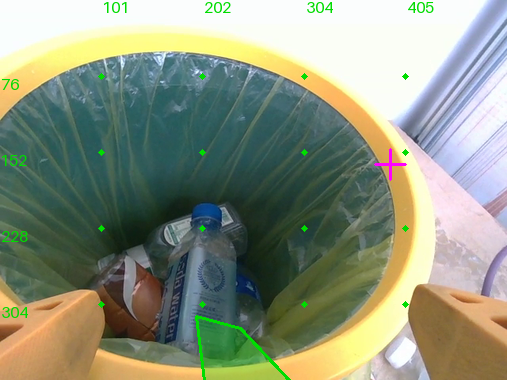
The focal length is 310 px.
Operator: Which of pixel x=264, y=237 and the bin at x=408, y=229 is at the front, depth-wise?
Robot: the bin at x=408, y=229
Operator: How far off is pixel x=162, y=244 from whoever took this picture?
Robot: 338 mm
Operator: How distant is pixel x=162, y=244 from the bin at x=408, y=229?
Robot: 250 mm
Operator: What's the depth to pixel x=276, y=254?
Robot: 344 mm
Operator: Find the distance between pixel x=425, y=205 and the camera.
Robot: 184 mm
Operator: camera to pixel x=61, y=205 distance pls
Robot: 237 mm
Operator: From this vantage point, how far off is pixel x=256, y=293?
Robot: 345 mm
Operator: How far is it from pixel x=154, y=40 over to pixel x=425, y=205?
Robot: 237 mm
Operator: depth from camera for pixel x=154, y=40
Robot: 252 mm
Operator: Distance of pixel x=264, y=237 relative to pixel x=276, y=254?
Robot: 29 mm
